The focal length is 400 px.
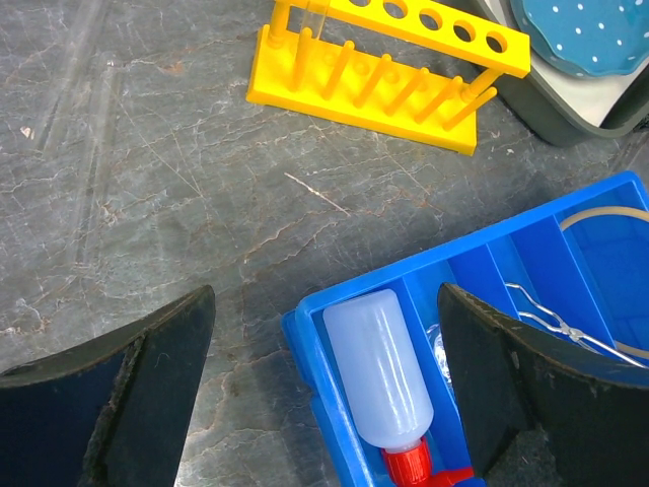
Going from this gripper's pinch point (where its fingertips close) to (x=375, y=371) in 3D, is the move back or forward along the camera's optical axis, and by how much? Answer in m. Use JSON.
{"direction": "forward", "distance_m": 0.130}

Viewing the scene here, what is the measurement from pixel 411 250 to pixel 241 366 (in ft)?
0.598

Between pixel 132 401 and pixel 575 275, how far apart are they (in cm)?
36.9

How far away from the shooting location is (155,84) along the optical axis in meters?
0.339

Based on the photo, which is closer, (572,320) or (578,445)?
(578,445)

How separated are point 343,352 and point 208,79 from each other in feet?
0.865

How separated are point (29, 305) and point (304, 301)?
0.649 ft

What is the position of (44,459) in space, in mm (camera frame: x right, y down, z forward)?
(-46, 34, 63)

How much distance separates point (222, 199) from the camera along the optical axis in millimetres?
333

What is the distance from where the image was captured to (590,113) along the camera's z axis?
43.9cm

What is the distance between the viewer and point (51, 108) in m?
0.310

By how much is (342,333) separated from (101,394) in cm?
22.0

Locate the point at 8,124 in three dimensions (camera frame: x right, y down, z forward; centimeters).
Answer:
(-24.5, -9.2, 29.9)

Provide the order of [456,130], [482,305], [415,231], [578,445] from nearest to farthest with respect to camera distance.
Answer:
[578,445] < [482,305] < [415,231] < [456,130]

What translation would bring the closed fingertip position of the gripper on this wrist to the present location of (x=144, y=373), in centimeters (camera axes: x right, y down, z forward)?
(-4.2, 1.2, -5.7)

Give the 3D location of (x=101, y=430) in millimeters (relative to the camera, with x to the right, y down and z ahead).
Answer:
(-44, 36, 75)

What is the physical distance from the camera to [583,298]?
1.140 feet

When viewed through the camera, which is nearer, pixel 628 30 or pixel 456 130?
pixel 456 130

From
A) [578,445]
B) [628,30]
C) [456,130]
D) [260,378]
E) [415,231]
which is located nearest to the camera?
[578,445]

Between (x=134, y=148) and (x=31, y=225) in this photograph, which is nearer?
(x=31, y=225)

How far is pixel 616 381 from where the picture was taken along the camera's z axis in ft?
0.199

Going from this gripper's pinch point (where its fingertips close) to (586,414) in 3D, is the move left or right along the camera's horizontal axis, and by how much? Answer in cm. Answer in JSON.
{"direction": "right", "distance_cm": 4.3}

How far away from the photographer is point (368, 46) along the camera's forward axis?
0.414m

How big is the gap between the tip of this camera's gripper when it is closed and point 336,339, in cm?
15.0

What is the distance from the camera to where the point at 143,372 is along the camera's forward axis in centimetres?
9.2

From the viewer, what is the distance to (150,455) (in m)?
0.096

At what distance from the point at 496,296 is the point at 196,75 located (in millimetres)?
323
